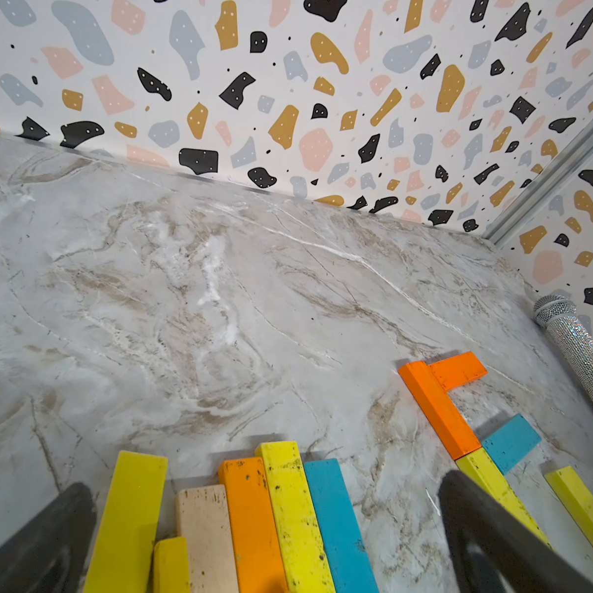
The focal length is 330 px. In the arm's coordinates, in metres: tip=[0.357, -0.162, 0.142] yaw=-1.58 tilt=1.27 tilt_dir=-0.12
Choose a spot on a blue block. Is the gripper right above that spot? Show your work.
Blue block: pixel (340, 532)
Going straight down, the gripper lands at: (182, 566)
Offset right in the image ≈ 0.102 m
Offset up in the image ≈ 0.025 m
Image right, in the arm's axes = (cos(yaw), sin(yaw)) = (cos(-1.58), sin(-1.58)) = (-0.009, -1.000)
Image up, in the arm's axes = (-sin(yaw), cos(yaw)) = (1.000, -0.009)
Move = offset right × image right + offset up × image up = 0.102 × (-0.009, -1.000) + 0.025 × (1.000, -0.009) = (0.024, -0.102) m
Goal = tip + move = (0.357, -0.162) + (0.024, -0.102) = (0.381, -0.264) m
Length of the move = √(0.024² + (-0.102)²) = 0.105 m
Lined up (within 0.02 m)? 0.105 ≥ 0.02, so no
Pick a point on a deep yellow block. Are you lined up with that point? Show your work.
Deep yellow block: pixel (475, 464)
Going straight down, the gripper lands at: (182, 566)
Offset right in the image ≈ 0.249 m
Offset up in the image ≈ 0.084 m
Image right, in the arm's axes = (cos(yaw), sin(yaw)) = (cos(-1.58), sin(-1.58)) = (-0.009, -1.000)
Image up, in the arm's axes = (-sin(yaw), cos(yaw)) = (1.000, -0.009)
Move = offset right × image right + offset up × image up = 0.249 × (-0.009, -1.000) + 0.084 × (1.000, -0.009) = (0.082, -0.250) m
Goal = tip + move = (0.357, -0.162) + (0.082, -0.250) = (0.439, -0.412) m
Length of the move = √(0.082² + (-0.250)²) = 0.263 m
Lined up (within 0.02 m)? 0.263 ≥ 0.02, so no
